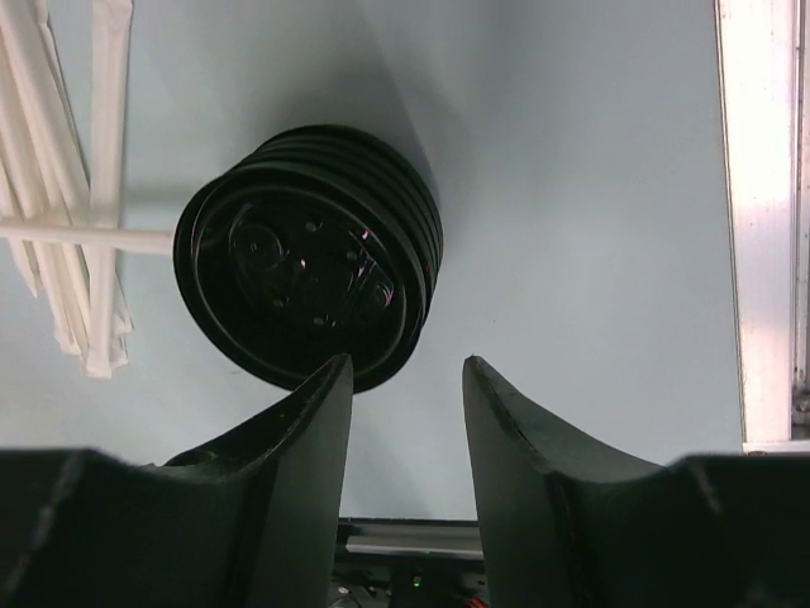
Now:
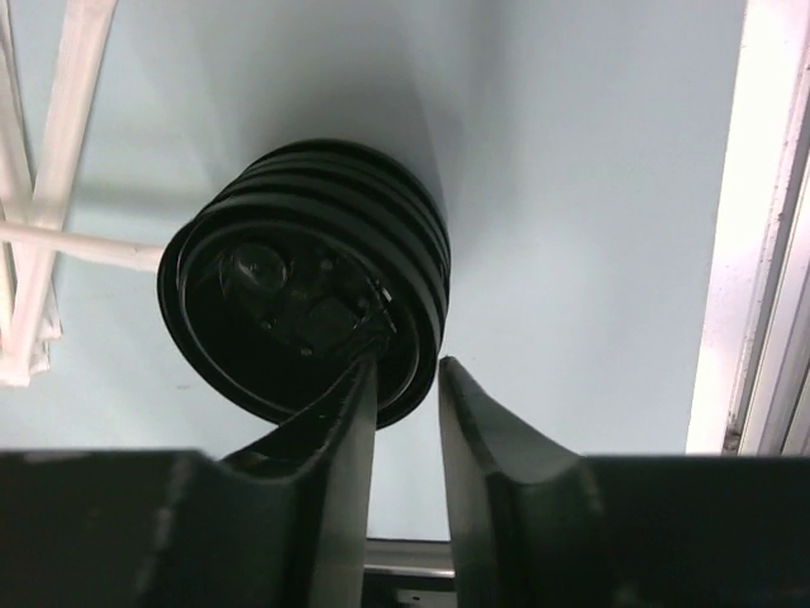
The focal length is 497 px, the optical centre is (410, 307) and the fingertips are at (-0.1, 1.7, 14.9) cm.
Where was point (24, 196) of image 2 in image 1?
[85, 204]
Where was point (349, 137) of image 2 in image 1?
[342, 119]
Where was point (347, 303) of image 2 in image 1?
[340, 259]
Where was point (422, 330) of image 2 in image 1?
[407, 284]
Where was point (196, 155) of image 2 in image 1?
[213, 150]
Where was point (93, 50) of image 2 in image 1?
[119, 66]
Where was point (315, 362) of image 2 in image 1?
[324, 334]
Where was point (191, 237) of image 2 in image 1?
[198, 215]
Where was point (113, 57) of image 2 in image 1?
[135, 69]
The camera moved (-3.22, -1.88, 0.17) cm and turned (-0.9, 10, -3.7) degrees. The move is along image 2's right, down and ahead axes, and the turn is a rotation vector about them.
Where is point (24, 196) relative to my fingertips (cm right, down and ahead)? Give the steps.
Same point in image 1: (85, 204)
Lens distortion: small
With the camera's turn undone = (85, 204) rotated by (0.9, -10, 3.7) degrees = (-49, 153)
Disparity in x = -49 - 24 = -73 px
Pixels from centre = -49 - 410 = -459 px
Depth = (focal length * move right - pixels from centre * move ahead) / disparity = (497 * (-3.22) - (-459) * 0.17) / (-73) = (-1600.34 - (-78.03)) / (-73) = -1522.31 / (-73) = 20.9 cm
Right of the camera ≈ -16.5 cm
Down from the camera ≈ -4.7 cm
Offset = (right, down, depth) - fingertips = (-16.5, -4.7, 20.9) - (-0.1, 1.7, 14.9) = (-16.4, -6.4, 6.0) cm
Would the fingertips close on that exact spot? no
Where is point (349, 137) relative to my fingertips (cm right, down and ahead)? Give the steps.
Same point in image 1: (342, 119)
Lens distortion: small
With the camera's turn undone = (342, 119) rotated by (0.9, -10, 3.7) degrees = (263, 96)
Disparity in x = 263 - 349 = -86 px
Pixels from centre = 263 - 410 = -147 px
Depth = (focal length * move right - pixels from centre * move ahead) / disparity = (497 * (-3.22) - (-147) * 0.17) / (-86) = (-1600.34 - (-24.99)) / (-86) = -1575.35 / (-86) = 18.3 cm
Right of the camera = (x - centre x) * depth / focal length = (349 - 410) * 18.3 / 497 = -2.2 cm
Down from the camera = (y - centre y) * depth / focal length = (137 - 307) * 18.3 / 497 = -6.3 cm
Offset = (right, down, depth) - fingertips = (-2.2, -6.3, 18.3) - (-0.1, 1.7, 14.9) = (-2.1, -8.0, 3.4) cm
Would the fingertips close on that exact spot? no
